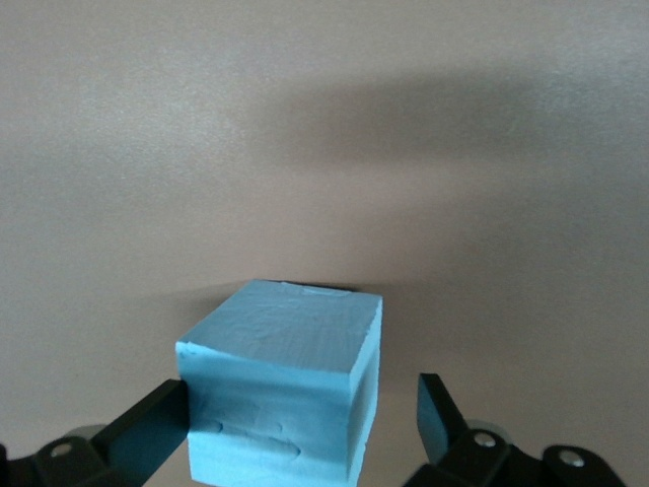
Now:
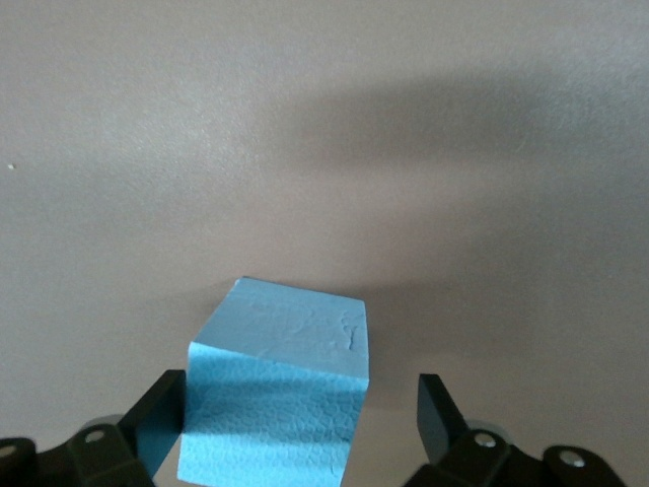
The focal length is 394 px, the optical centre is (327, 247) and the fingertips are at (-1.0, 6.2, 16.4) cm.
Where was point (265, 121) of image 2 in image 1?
[258, 113]
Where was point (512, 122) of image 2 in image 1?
[504, 120]
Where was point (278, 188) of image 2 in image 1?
[276, 183]
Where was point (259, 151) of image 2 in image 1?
[253, 146]
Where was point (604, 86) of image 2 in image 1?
[596, 72]
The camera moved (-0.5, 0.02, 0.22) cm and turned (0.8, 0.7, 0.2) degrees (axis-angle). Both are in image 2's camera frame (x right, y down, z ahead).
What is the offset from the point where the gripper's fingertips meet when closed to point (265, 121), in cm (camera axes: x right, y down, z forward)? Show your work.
Match in image 1: (258, 113)
Lens distortion: small
Corrected for the turn = (258, 113) rotated by (-0.8, -0.7, -0.2) degrees = (253, 119)
Parallax in x = 253 - 265 = -12 px
Pixels from centre = 253 - 327 = -74 px
Depth = (focal length * move right - pixels from centre * move ahead) / parallax = (394 * (-0.5) - (-74) * 0.22) / (-12) = (-197 - (-16.28)) / (-12) = -180.72 / (-12) = 15.1 cm
Right of the camera = (x - centre x) * depth / focal length = (265 - 327) * 15.1 / 394 = -2.4 cm
Down from the camera = (y - centre y) * depth / focal length = (121 - 247) * 15.1 / 394 = -4.8 cm
From the fingertips = (right, down, depth) - fingertips = (-2.4, -4.8, 15.1) - (-1.0, 6.2, 16.4) = (-1.4, -11.0, -1.3) cm
Would the fingertips close on that exact spot? no
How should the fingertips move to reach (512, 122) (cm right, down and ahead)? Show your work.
Match in image 1: (504, 120)
Lens distortion: small
Corrected for the turn = (504, 120) rotated by (-0.8, -0.7, -0.2) degrees = (497, 126)
Parallax in x = 497 - 512 = -15 px
Pixels from centre = 497 - 327 = 170 px
Depth = (focal length * move right - pixels from centre * move ahead) / parallax = (394 * (-0.5) - 170 * 0.22) / (-15) = (-197 - 37.4) / (-15) = -234.4 / (-15) = 15.6 cm
Right of the camera = (x - centre x) * depth / focal length = (512 - 327) * 15.6 / 394 = 7.3 cm
Down from the camera = (y - centre y) * depth / focal length = (122 - 247) * 15.6 / 394 = -4.9 cm
From the fingertips = (right, down, depth) - fingertips = (7.3, -4.9, 15.6) - (-1.0, 6.2, 16.4) = (8.3, -11.1, -0.8) cm
Would the fingertips close on that exact spot? no
